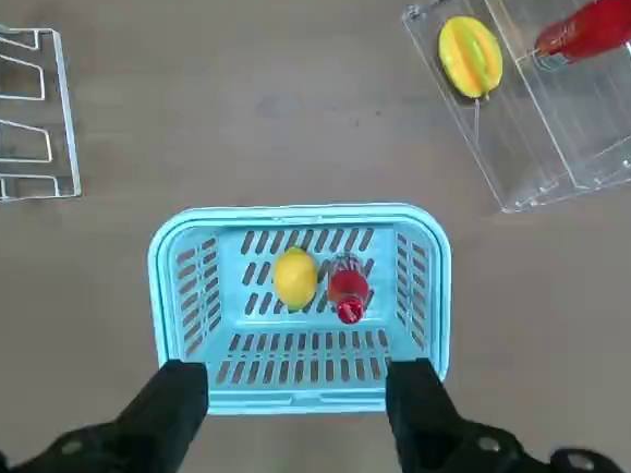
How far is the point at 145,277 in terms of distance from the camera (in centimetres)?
64.5

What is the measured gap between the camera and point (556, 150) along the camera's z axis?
1.941 feet

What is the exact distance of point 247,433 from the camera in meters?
0.69

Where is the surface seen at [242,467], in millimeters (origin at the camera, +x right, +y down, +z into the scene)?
(-121, 382, 697)

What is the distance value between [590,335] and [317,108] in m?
0.54

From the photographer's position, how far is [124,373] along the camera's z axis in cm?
67.3

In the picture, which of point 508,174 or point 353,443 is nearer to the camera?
point 508,174

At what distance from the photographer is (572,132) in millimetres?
586

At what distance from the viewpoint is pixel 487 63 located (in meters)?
0.52

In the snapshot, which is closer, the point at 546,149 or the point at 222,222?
the point at 222,222

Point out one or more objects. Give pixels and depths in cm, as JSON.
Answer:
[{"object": "red drink bottle", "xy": [348, 288], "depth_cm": 48.7}, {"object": "slotted light-blue basket", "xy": [300, 400], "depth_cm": 48.3}]

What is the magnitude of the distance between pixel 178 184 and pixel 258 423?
1.307 feet

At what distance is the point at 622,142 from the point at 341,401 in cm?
52.7

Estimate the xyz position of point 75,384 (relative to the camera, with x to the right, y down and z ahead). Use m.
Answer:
(-0.383, 0.236, 0.678)

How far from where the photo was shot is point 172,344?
47.5cm

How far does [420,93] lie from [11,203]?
0.62m

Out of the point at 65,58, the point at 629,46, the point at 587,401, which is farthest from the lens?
the point at 587,401

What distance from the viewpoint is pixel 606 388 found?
0.65 metres
